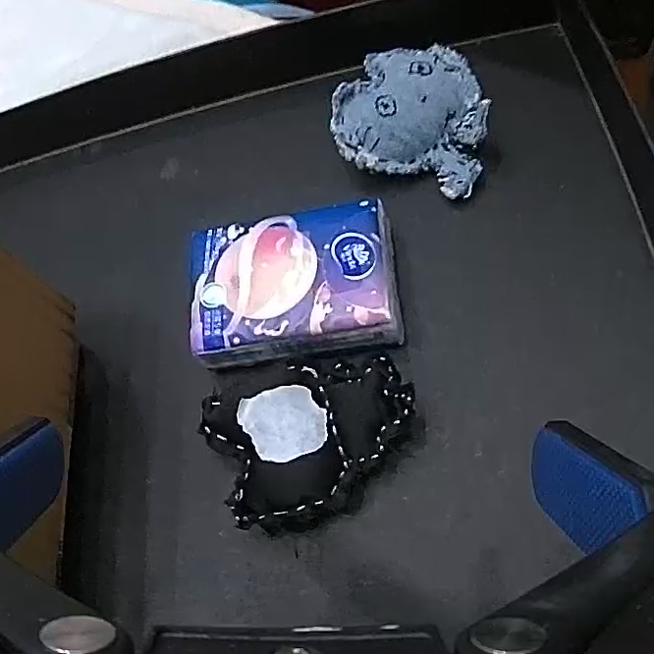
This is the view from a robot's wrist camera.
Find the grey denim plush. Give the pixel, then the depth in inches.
(408, 121), 10 inches
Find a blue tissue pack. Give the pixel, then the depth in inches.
(296, 278), 9 inches
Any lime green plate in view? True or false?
False
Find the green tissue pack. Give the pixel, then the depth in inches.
No green tissue pack in view
